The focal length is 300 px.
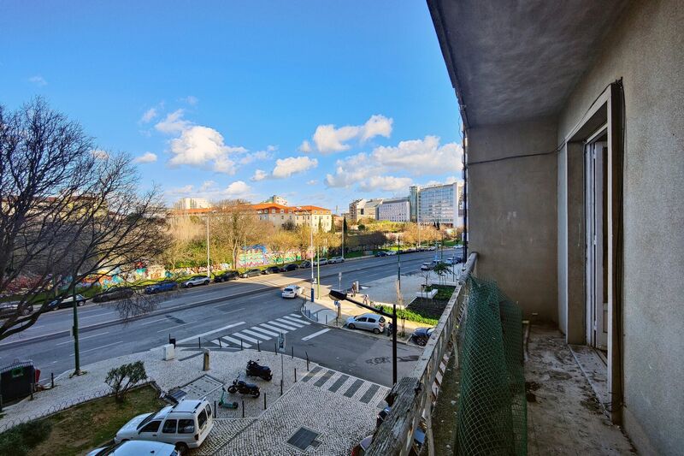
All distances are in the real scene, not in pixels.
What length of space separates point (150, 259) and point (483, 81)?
1432 cm

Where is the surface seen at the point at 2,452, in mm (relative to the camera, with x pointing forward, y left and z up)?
(6328, 7035, -4649)

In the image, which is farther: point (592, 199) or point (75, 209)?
point (75, 209)

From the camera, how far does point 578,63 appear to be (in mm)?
4145

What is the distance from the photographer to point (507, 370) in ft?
8.94

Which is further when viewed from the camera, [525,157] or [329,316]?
[329,316]

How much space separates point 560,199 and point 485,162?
1.78 metres

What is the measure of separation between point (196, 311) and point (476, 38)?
23.3 metres

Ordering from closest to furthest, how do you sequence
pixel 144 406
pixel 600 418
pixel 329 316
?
pixel 600 418, pixel 144 406, pixel 329 316

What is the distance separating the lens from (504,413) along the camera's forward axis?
1.92 metres

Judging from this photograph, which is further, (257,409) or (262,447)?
(257,409)

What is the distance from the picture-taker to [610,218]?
11.0ft

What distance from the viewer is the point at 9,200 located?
9.57 metres

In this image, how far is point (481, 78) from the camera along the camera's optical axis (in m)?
4.71

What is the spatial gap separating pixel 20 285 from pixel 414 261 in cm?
4336

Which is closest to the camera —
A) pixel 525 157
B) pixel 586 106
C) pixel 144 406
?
pixel 586 106

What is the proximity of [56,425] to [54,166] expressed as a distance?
8.24 meters

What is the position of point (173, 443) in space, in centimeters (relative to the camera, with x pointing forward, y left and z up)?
(806, 446, -570)

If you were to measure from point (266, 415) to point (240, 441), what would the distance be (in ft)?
4.29

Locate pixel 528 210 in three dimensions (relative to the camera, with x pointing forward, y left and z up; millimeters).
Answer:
(6684, -4095, 375)

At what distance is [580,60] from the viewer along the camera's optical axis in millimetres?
4039

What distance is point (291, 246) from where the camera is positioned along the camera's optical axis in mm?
44344

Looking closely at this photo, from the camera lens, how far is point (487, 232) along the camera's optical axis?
283 inches
